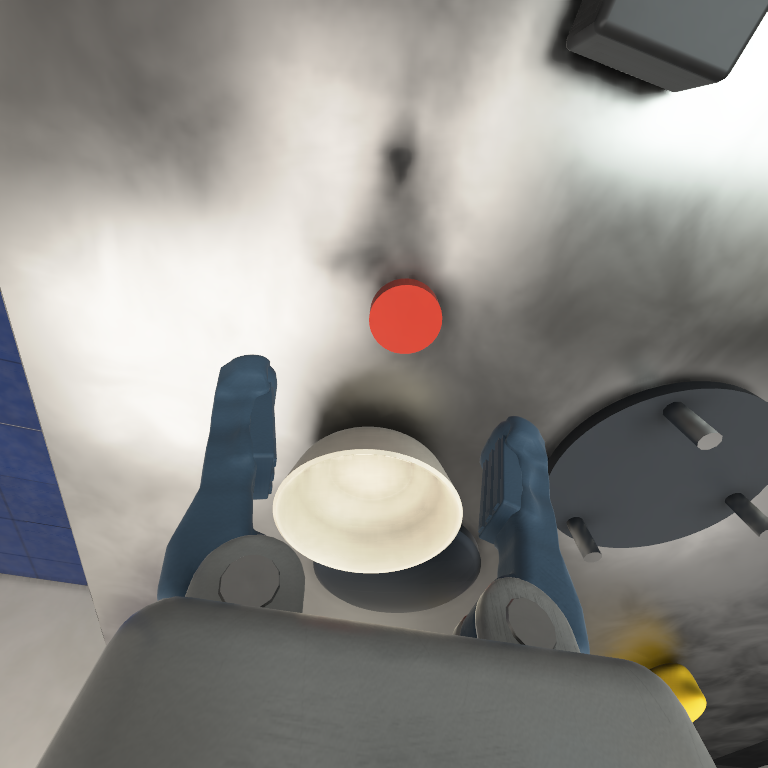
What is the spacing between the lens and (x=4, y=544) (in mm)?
1717

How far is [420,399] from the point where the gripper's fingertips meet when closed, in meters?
0.098

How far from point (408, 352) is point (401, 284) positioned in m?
0.035

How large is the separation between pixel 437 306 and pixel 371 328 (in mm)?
34

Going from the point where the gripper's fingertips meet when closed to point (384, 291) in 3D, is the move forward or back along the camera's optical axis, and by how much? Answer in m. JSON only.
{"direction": "forward", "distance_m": 0.046}

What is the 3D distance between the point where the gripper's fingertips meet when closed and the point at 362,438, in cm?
7.3

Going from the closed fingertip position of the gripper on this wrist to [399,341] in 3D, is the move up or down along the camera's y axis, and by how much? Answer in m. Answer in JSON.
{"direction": "up", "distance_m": 0.031}

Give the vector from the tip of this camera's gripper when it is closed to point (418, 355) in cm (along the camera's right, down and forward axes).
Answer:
(1.9, -2.6, 7.9)

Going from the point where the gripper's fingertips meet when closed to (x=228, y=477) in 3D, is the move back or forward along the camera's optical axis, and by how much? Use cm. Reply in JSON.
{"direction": "back", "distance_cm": 4.7}

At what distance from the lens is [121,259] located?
0.175m

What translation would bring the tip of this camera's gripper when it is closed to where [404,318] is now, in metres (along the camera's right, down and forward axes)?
(0.009, -0.042, 0.053)

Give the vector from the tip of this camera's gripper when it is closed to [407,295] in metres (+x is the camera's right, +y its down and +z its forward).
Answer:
(0.011, -0.051, 0.047)

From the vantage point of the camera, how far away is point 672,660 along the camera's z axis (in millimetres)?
407

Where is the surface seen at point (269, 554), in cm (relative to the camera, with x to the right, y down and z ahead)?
(-2.0, 3.0, 6.3)

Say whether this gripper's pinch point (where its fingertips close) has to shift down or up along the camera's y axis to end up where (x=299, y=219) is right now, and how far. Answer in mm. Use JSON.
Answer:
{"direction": "up", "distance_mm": 85}

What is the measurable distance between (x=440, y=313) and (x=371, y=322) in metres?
0.034

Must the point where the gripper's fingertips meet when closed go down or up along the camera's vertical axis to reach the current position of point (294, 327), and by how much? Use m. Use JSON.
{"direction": "up", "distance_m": 0.040}

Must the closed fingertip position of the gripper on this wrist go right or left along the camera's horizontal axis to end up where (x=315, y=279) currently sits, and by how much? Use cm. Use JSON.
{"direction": "left", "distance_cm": 3.5}

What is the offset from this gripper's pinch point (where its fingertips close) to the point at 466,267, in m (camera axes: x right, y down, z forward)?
(0.040, -0.067, 0.053)

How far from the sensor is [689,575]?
0.316 m
